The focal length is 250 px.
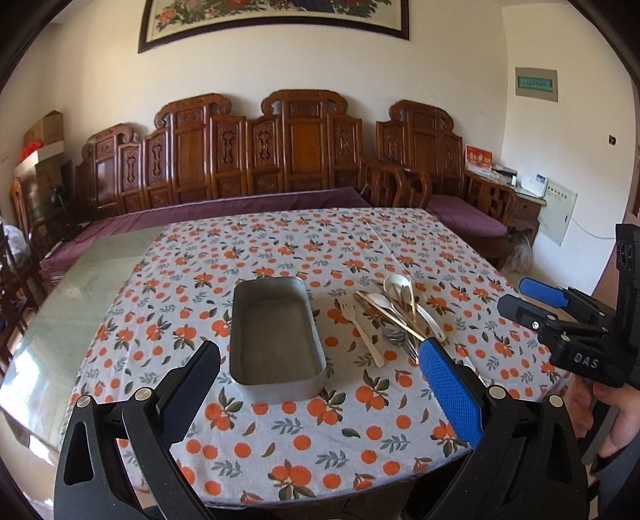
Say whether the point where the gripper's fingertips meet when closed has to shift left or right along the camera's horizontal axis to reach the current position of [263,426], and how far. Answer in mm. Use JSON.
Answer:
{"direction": "left", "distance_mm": 72}

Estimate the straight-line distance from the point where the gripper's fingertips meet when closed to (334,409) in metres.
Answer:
0.216

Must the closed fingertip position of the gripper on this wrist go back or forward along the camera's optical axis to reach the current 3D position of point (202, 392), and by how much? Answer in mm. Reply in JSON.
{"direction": "back", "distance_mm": 40}

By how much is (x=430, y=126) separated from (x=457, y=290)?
56.50 inches

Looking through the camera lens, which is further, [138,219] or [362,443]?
[138,219]

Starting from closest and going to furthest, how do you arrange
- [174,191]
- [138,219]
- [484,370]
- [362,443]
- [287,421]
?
[362,443], [287,421], [484,370], [138,219], [174,191]

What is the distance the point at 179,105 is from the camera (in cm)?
106.8

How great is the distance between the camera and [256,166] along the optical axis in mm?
1331

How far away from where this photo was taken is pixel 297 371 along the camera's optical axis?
337 mm

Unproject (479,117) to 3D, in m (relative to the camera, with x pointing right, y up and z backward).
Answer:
(1.292, 1.247, -1.380)

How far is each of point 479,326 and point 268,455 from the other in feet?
1.411

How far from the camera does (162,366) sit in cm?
31.8

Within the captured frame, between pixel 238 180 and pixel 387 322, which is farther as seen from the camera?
pixel 238 180

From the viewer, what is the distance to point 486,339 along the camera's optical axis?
37.6cm

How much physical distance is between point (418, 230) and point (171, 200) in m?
1.406

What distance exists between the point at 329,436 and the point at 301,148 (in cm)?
143.8

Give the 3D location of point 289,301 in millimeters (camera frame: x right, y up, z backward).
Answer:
(-58, -54, -459)

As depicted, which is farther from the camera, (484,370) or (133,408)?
(484,370)

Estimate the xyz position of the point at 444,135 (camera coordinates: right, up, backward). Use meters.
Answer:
(0.888, 0.973, -1.399)

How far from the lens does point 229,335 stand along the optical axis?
38.7 cm

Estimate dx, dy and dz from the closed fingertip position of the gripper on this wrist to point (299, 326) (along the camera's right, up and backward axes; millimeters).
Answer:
(-34, -57, -279)

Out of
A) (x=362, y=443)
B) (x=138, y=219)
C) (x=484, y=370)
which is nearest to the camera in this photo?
(x=362, y=443)

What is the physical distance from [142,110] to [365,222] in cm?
162.2

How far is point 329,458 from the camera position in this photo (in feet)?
0.757

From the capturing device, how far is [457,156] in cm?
146.4

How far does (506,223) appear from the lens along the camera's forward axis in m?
1.181

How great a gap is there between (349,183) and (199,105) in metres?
1.078
